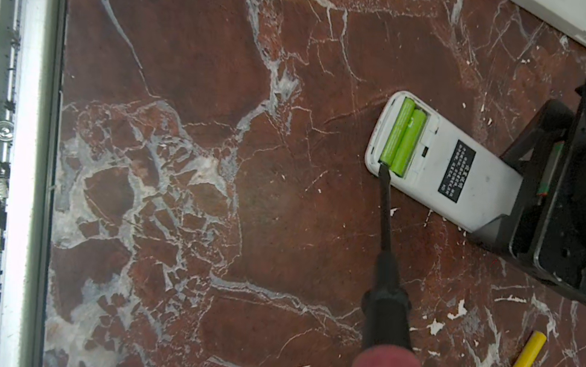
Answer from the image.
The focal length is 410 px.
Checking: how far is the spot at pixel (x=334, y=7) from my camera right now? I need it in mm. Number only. 266
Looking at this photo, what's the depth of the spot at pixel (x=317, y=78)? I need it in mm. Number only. 260
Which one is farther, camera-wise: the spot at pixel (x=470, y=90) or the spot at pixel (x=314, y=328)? spot at pixel (x=470, y=90)
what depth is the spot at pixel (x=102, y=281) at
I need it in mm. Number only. 227
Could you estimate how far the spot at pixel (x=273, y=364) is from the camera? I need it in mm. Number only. 242
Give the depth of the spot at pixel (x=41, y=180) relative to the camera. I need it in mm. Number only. 224
